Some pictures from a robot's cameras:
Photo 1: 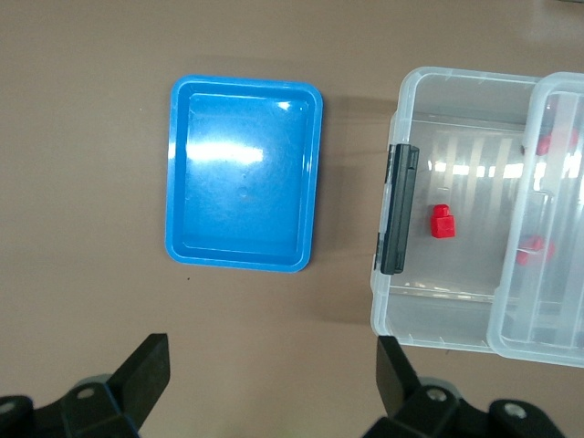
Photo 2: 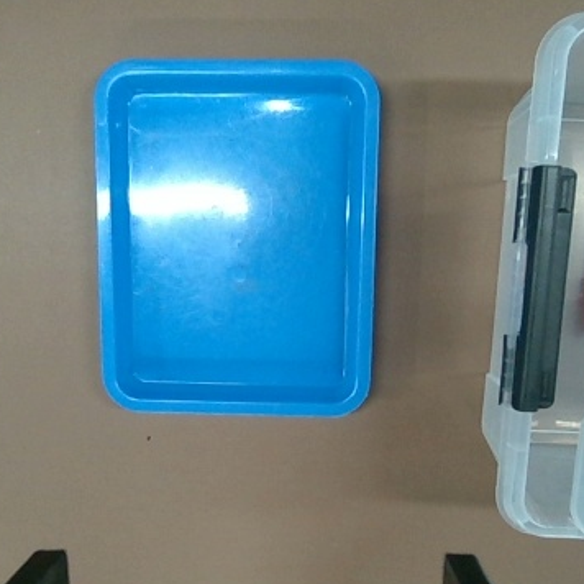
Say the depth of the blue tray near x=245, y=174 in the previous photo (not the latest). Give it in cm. 65.0 centimeters.
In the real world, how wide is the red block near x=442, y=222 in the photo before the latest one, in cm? 4.0 centimeters.
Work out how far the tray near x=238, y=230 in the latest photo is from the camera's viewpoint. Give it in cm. 62.8 centimeters.
